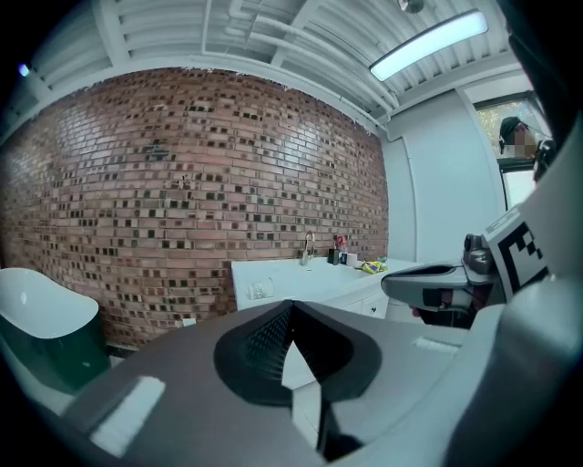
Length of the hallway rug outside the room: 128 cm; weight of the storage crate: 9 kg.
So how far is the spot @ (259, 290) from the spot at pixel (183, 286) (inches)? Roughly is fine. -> 24
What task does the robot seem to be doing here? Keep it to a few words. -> No clear task; gripper looks empty
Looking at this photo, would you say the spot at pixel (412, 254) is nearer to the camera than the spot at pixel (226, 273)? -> no
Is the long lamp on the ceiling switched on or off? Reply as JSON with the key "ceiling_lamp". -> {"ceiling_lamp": "on"}
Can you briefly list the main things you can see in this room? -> Brick wall, green-and-white tub, white counter, faucet, grey table, robot arm, window
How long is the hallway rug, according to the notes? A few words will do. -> 128 cm
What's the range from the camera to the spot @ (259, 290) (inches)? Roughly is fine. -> 18
